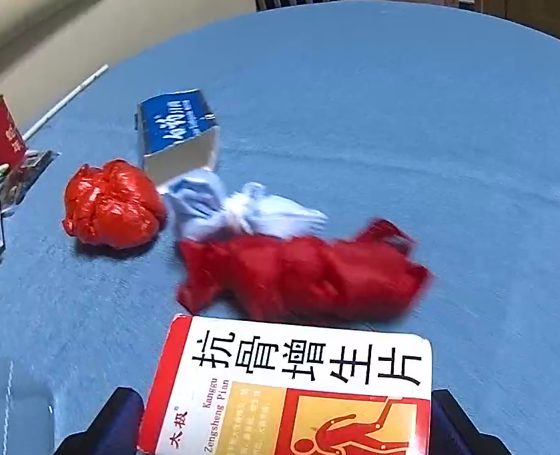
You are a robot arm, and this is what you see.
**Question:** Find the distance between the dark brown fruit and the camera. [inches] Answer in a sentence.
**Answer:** There isn't a dark brown fruit in this view.

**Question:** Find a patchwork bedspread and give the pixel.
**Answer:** I don't see the patchwork bedspread anywhere in the frame.

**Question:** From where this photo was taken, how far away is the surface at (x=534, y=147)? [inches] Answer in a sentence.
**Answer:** It's roughly 10.2 inches from the lens.

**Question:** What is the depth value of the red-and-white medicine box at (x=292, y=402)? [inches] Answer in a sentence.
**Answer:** That's 4.0 inches.

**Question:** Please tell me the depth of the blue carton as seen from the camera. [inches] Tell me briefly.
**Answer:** Maybe 11.3 inches.

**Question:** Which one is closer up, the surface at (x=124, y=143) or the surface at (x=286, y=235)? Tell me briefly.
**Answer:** the surface at (x=286, y=235)

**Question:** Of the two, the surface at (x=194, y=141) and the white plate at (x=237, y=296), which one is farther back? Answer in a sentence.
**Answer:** This image doesn't seem to have a white plate in it.

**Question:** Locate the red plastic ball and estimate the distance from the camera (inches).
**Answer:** (x=115, y=205), 9.4 inches

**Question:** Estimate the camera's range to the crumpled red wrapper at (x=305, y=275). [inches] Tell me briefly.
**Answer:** 6.8 inches or so.

